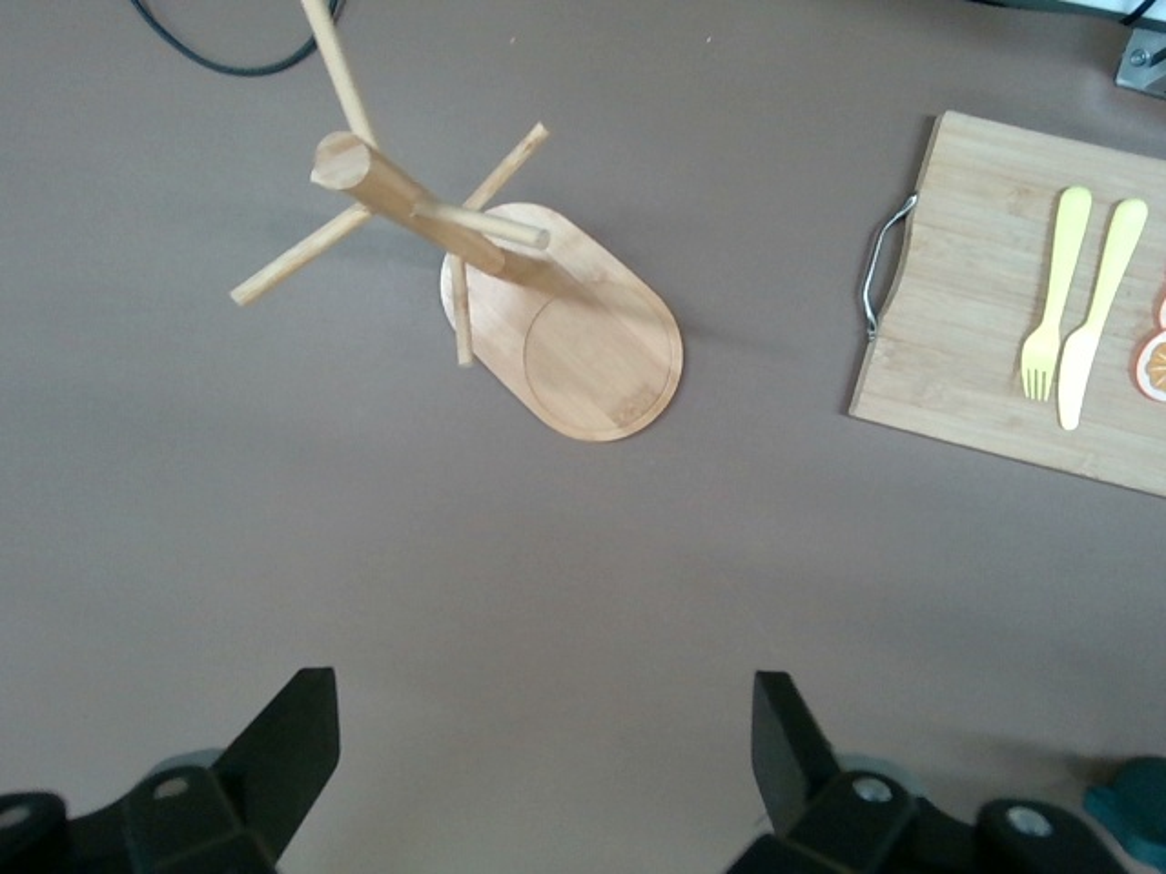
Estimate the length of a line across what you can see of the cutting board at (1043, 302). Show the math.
True span ~ 23.9 cm
Edges: (1006, 455), (1083, 144)
Apparent span = sqrt((1083 - 1006)**2 + (455 - 144)**2) = 320 px
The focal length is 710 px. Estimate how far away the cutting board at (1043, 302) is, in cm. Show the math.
Distance from the camera = focal length * true span / apparent span = 710 * 23.9 / 320 = 53.0 cm
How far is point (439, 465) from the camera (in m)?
0.60
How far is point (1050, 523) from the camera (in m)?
0.57
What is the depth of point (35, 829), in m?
0.10
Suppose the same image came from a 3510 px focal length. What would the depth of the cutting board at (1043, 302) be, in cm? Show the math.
Distance from the camera = focal length * true span / apparent span = 3510 * 23.9 / 320 = 262.2 cm
